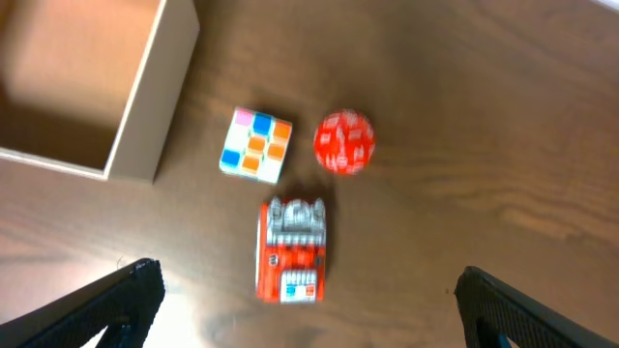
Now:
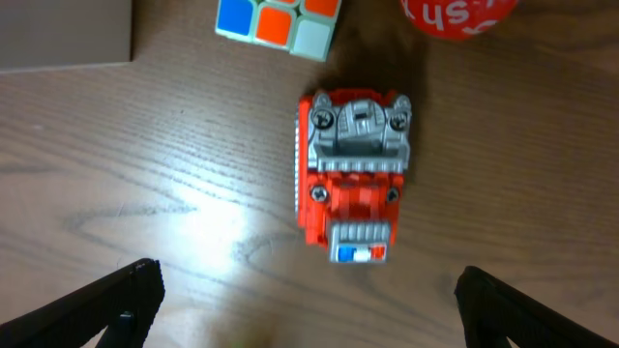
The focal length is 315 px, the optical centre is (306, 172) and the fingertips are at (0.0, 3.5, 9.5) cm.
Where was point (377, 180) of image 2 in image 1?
[308, 250]
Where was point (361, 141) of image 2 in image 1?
[297, 228]
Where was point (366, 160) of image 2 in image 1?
[301, 235]
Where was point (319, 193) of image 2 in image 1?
[273, 261]
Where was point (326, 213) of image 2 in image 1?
[277, 273]
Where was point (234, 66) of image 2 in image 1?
[221, 189]
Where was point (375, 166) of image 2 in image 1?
[306, 240]
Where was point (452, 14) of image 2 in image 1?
[339, 162]
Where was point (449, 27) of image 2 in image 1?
[339, 169]
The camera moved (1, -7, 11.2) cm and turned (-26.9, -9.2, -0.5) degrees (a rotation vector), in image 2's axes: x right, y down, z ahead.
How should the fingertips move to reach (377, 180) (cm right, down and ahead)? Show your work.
Match in image 1: (308, 250)
Lens distortion: small
With the camera's turn undone = (308, 250) rotated by (26.9, 9.2, 0.5) degrees = (360, 99)
Parallax in y = 99 - 180 = -81 px
Pixels from centre = 99 - 172 = -73 px
Depth = (focal length * move down - pixels from centre * move ahead) / parallax = (315 * (-7) - (-73) * 11.2) / (-81) = (-2205 - (-817.6)) / (-81) = -1387.4 / (-81) = 17.1 cm
Right of the camera = (x - centre x) * depth / focal length = (377 - 306) * 17.1 / 315 = 3.9 cm
Down from the camera = (y - centre y) * depth / focal length = (180 - 172) * 17.1 / 315 = 0.4 cm
Offset = (right, down, depth) - fingertips = (3.9, 0.4, 17.1) - (0.0, 3.5, 9.5) = (3.9, -3.1, 7.6) cm
Is that point where the fingertips would close? no
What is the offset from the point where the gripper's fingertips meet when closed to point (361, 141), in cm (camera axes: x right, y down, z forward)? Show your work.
Match in image 1: (297, 228)
Lens distortion: small
With the camera's turn undone = (297, 228) rotated by (26.9, 9.2, 0.5) degrees = (349, 76)
Parallax in y = 76 - 141 = -65 px
Pixels from centre = 76 - 172 = -96 px
Depth = (focal length * move down - pixels from centre * move ahead) / parallax = (315 * (-7) - (-96) * 11.2) / (-65) = (-2205 - (-1075.2)) / (-65) = -1129.8 / (-65) = 17.4 cm
Right of the camera = (x - centre x) * depth / focal length = (361 - 306) * 17.4 / 315 = 3.0 cm
Down from the camera = (y - centre y) * depth / focal length = (141 - 172) * 17.4 / 315 = -1.7 cm
Offset = (right, down, depth) - fingertips = (3.0, -1.7, 17.4) - (0.0, 3.5, 9.5) = (3.0, -5.2, 7.9) cm
Is that point where the fingertips would close? no
